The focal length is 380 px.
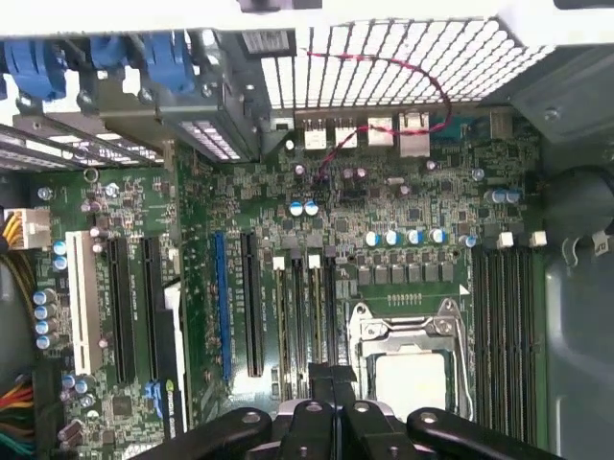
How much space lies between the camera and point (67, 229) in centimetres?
23.5

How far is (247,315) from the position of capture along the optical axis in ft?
0.775

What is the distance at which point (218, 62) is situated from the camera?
0.422 feet

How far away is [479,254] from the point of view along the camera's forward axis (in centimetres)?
23.7

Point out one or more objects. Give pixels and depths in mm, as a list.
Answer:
- processor (412, 379): 234 mm

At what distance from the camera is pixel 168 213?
23.6 centimetres

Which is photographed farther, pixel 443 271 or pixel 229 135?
pixel 443 271

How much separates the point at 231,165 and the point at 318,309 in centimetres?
10.5

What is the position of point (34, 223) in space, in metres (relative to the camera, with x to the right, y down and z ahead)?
(-0.157, -0.007, 0.218)

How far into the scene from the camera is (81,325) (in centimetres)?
22.4

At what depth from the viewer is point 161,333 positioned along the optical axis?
0.556 ft

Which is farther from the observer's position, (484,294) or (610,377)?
(484,294)

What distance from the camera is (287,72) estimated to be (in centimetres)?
14.9

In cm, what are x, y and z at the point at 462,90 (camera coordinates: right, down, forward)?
(7.6, -7.0, 18.2)

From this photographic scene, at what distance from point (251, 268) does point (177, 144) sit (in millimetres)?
94

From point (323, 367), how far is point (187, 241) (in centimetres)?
8.2

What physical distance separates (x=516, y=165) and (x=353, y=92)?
130 mm

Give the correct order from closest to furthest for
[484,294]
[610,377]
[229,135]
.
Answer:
[229,135]
[610,377]
[484,294]
